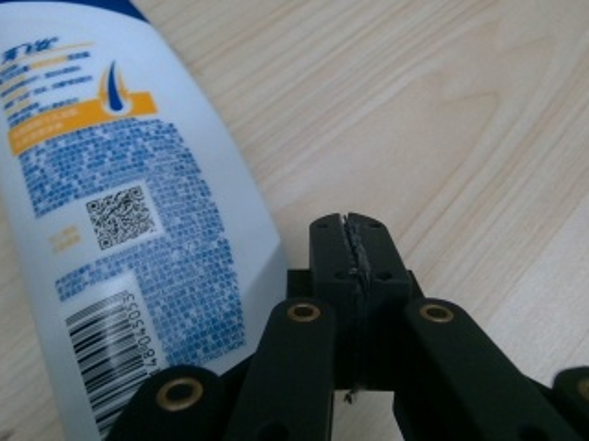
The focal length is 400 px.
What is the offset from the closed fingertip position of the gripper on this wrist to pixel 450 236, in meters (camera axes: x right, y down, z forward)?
(0.038, -0.002, 0.019)

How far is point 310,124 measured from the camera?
144mm

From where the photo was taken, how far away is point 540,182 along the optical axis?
0.458 feet

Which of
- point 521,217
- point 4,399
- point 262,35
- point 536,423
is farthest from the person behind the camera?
point 262,35

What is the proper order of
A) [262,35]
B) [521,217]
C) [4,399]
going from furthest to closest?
[262,35]
[521,217]
[4,399]

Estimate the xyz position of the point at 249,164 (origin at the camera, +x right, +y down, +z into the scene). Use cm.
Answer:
(-1.5, -1.9, 13.8)

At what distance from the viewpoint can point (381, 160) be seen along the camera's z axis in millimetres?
140

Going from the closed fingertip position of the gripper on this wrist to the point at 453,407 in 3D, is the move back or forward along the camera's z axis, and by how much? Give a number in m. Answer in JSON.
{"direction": "back", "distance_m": 0.062}

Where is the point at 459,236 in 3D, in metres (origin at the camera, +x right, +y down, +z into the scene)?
(0.055, 0.005, 0.132)

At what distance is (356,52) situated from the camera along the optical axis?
0.156 m

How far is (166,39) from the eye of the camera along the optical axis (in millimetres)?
155

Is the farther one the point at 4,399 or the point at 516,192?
the point at 516,192

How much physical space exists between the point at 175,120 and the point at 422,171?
83 mm

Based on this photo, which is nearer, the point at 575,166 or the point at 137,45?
the point at 137,45

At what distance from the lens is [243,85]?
5.87 inches

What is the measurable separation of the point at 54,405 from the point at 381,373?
92mm

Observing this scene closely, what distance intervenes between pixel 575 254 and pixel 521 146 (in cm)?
4.3

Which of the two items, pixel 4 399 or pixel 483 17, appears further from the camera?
pixel 483 17

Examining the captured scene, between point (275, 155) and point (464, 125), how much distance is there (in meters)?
0.072

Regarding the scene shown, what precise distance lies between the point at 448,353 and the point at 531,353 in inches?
3.22

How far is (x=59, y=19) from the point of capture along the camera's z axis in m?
0.111

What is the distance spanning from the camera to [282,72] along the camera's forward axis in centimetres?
15.2

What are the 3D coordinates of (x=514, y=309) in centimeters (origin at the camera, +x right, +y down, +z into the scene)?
(7.0, 2.8, 12.4)

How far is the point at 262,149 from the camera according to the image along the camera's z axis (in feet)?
0.459

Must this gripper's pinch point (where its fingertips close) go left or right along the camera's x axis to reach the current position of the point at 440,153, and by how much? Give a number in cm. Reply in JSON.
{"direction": "right", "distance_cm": 3.9}

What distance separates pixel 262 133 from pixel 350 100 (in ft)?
0.117

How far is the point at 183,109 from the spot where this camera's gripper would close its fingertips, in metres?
0.061
